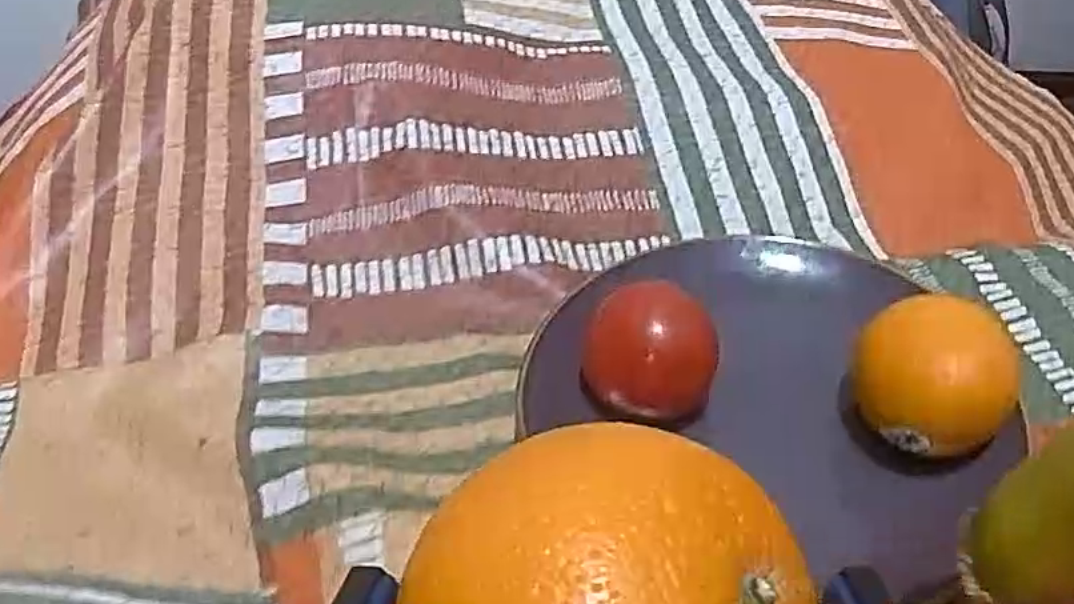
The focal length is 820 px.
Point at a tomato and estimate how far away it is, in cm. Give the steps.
Position in the image: (650, 346)
Edges: (582, 338), (717, 363)
Size in pixels = sqrt((717 - 582)**2 + (363 - 338)**2) = 137 px
Real size ~ 4.9 cm
Distance from the camera = focal length * real size / size in pixels = 820 * 4.9 / 137 = 29.3 cm
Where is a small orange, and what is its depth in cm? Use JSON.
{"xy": [937, 375], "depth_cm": 26.9}
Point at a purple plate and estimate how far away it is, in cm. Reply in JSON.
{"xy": [790, 292], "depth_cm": 34.6}
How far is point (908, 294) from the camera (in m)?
0.342
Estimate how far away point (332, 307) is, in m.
0.340
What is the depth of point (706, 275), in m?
0.351
